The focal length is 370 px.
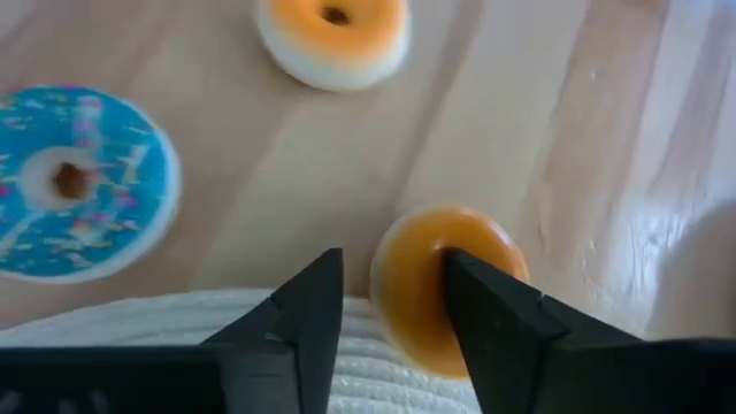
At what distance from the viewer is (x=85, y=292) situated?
0.096 m

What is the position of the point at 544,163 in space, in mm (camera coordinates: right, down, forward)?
(71, -16, 148)

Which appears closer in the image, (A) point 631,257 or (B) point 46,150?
(B) point 46,150

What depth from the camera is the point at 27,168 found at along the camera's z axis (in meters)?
0.084

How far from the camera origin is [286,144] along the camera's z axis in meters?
0.119

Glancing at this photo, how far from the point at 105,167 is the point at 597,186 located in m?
0.170

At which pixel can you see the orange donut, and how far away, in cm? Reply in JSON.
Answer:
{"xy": [430, 300], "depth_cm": 10.3}

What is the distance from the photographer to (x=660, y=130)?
6.72 inches

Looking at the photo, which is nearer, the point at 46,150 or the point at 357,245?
the point at 46,150

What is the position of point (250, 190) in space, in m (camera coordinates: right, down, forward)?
(-0.035, -0.004, 0.113)

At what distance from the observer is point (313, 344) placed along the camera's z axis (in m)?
0.067

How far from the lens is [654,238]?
0.516ft

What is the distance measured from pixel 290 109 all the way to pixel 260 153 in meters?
0.018

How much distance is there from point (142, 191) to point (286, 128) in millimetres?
47

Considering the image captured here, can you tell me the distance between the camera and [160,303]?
0.100 meters

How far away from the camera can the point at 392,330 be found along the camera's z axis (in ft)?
0.338

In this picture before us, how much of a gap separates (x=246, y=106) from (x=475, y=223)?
0.260ft

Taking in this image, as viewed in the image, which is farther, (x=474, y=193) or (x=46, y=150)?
(x=474, y=193)
